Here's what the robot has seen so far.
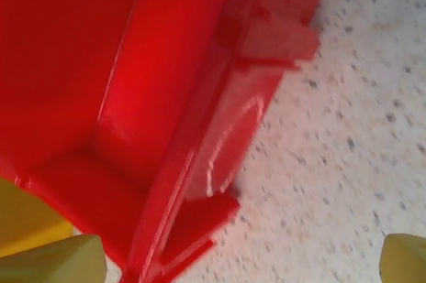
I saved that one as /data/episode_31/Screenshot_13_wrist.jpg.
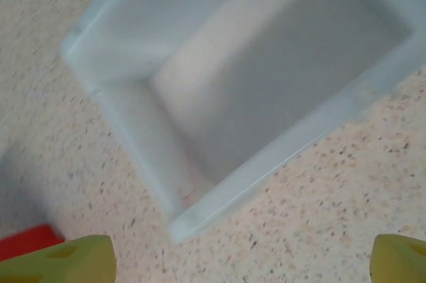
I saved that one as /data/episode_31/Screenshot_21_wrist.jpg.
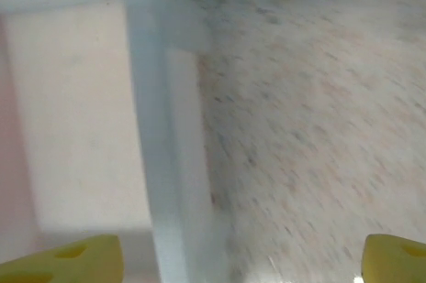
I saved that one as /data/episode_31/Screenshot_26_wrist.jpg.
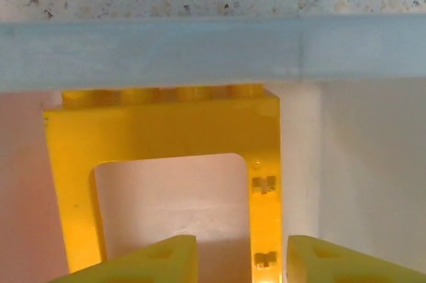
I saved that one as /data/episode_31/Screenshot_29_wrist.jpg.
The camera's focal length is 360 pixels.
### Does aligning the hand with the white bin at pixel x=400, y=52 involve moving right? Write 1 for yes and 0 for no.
1

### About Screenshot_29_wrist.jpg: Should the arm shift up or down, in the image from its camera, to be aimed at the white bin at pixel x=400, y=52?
Go up to aim at the white bin at pixel x=400, y=52.

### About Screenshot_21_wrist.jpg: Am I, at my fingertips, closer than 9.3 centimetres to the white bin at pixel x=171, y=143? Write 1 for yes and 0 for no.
0

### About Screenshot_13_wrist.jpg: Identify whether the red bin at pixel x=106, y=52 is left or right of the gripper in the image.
For the red bin at pixel x=106, y=52, it's left.

